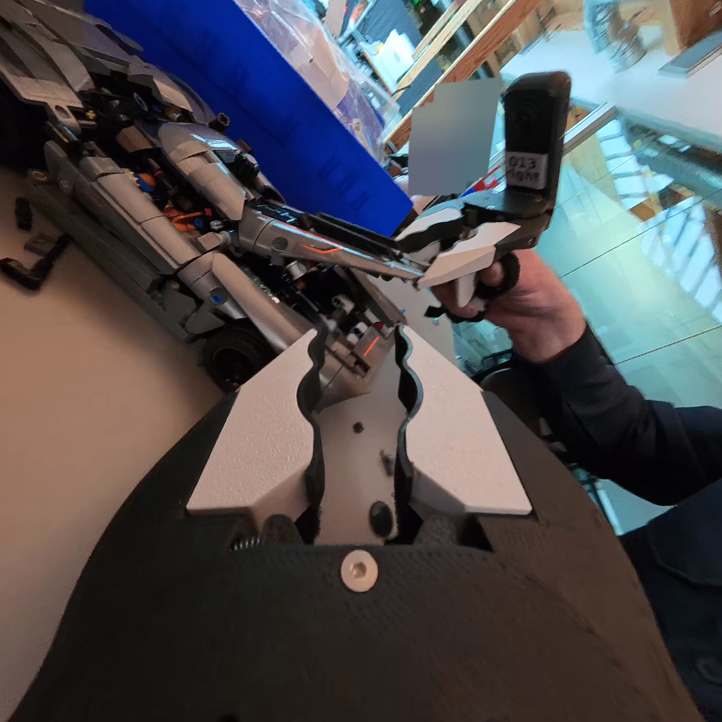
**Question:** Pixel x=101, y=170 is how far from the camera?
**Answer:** About 13.4 centimetres

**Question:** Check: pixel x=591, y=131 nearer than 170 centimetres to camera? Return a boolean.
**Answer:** False

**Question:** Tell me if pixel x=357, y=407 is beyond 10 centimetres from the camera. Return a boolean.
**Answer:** True

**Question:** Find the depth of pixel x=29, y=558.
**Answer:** About 10.4 centimetres

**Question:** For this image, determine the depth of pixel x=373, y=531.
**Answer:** About 21.8 centimetres

